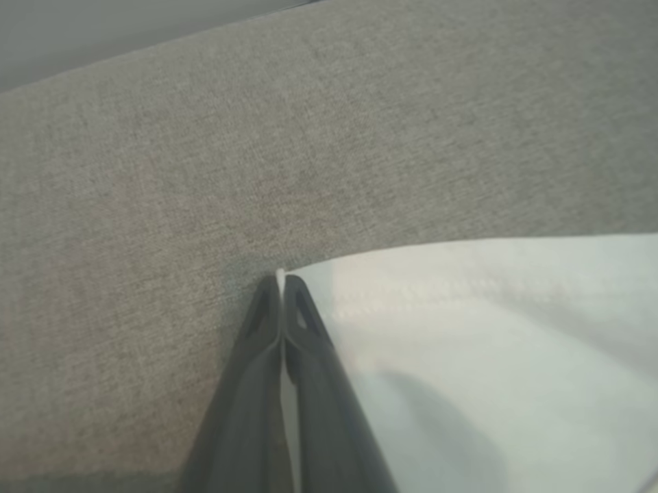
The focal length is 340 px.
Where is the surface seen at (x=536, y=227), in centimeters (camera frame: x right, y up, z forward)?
(6.6, 0.6, 11.6)

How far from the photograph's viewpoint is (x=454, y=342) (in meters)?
0.101

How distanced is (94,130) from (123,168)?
0.067 feet

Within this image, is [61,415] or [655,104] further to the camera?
[655,104]

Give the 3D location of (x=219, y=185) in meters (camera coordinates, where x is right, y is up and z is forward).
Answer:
(-0.035, 0.019, 0.105)

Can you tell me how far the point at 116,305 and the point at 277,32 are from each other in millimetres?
118

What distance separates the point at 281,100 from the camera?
0.119 metres

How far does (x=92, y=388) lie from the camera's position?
8.3cm

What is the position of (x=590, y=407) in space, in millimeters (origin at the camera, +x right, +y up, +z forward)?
(72, -44, 100)

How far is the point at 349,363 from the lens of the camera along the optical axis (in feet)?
0.311

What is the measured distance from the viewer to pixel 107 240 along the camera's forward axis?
95 millimetres

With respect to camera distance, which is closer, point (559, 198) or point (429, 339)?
point (429, 339)

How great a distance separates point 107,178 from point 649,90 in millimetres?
212

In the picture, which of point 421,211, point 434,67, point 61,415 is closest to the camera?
point 61,415

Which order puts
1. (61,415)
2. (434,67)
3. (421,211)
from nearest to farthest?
(61,415) < (421,211) < (434,67)

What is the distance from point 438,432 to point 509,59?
13.9 cm

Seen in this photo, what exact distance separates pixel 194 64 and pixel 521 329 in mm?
142

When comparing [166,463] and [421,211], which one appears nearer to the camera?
[166,463]

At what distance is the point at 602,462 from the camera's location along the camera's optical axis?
0.096m

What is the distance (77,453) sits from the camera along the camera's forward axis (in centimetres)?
7.8

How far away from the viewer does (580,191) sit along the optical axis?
12.3 cm

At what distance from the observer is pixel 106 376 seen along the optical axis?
0.084 m

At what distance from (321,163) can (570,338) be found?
0.296 feet
